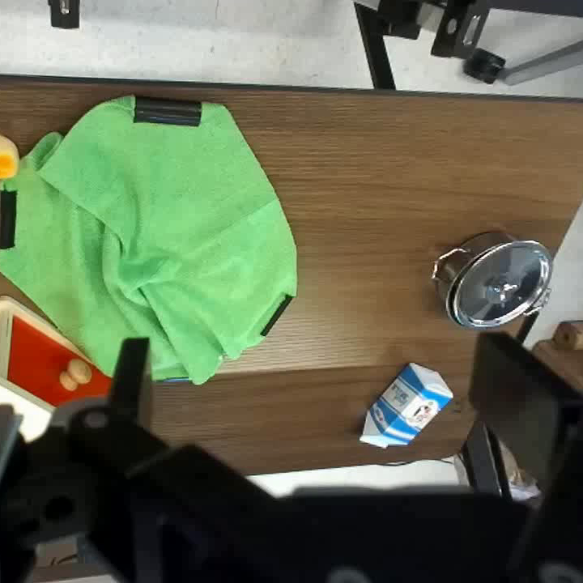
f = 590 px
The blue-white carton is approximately 5.9 cm in width.
